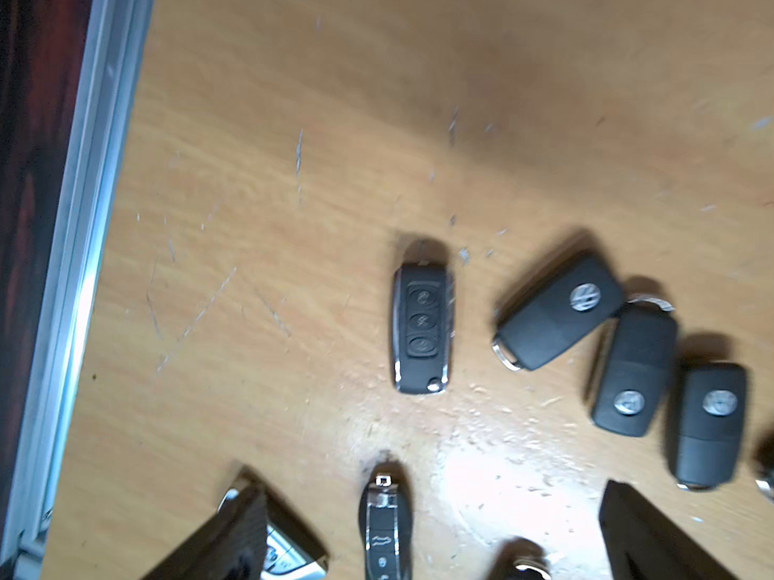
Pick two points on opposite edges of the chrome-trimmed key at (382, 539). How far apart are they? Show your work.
Physical span ≈ 2.8 cm
Edge pixels: (362, 539), (411, 539)
Apparent span = 411 - 362 = 49 px
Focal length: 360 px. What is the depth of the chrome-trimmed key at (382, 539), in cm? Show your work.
Depth = focal length × physical span / apparent span = 360 × 2.8 / 49 = 20.6 cm
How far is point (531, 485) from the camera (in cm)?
21.1
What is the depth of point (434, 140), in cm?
18.7
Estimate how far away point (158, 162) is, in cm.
20.2
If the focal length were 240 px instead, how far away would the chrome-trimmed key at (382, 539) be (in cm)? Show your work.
Depth = focal length × physical span / apparent span = 240 × 2.8 / 49 = 13.7 cm
